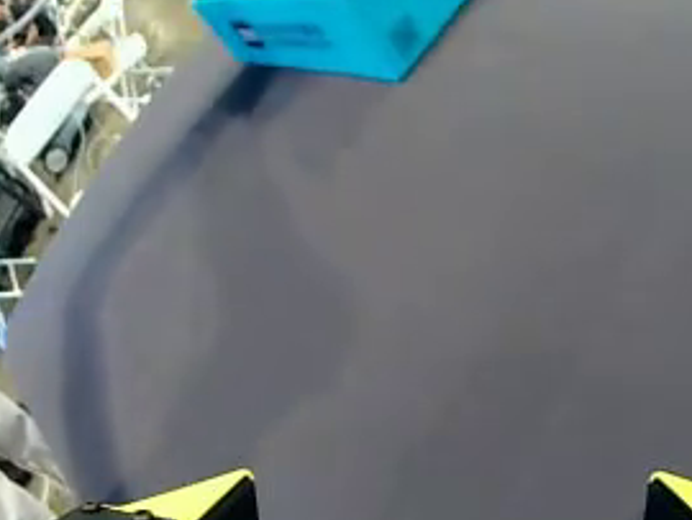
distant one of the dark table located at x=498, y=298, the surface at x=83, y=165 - the surface at x=83, y=165
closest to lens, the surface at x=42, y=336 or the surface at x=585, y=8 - the surface at x=585, y=8
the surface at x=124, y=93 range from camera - 257.0 cm
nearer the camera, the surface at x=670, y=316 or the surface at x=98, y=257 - the surface at x=670, y=316
